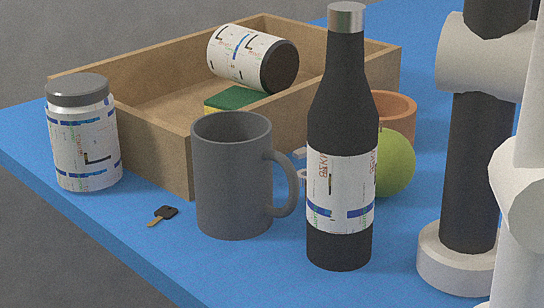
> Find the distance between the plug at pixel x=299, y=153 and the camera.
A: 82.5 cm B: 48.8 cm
A
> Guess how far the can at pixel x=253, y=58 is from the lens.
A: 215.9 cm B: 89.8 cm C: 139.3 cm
B
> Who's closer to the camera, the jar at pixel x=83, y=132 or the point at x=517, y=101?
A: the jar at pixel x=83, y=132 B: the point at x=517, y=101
B
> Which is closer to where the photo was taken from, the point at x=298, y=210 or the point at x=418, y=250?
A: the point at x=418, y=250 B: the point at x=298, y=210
A
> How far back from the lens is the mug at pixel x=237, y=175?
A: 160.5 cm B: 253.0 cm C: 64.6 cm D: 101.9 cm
C
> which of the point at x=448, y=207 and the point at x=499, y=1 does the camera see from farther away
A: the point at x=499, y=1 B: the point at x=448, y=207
B
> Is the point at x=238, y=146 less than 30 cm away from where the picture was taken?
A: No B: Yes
A
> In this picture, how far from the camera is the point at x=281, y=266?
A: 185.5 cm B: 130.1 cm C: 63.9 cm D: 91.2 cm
C
